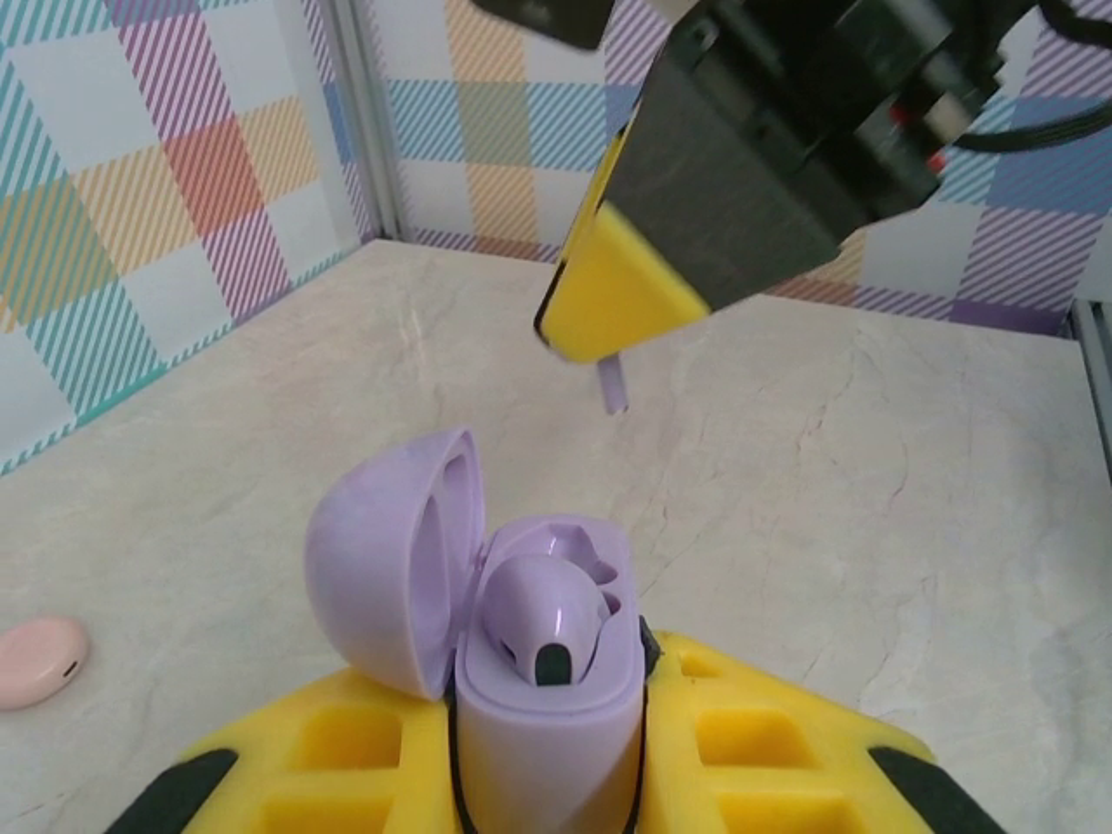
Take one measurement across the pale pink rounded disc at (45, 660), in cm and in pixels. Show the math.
Actual span ≈ 4.5 cm
Edge pixels: (45, 617), (45, 699)
Span in the image = 699 − 617 = 82 px
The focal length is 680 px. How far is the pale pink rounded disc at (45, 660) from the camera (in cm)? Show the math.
Distance = focal length × actual span / span in the image = 680 × 4.5 / 82 = 37.3 cm
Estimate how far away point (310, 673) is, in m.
0.350
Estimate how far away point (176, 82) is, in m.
0.597
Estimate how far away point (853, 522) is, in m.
0.407
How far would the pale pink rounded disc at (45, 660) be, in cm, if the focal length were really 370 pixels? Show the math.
Distance = focal length × actual span / span in the image = 370 × 4.5 / 82 = 20.3 cm
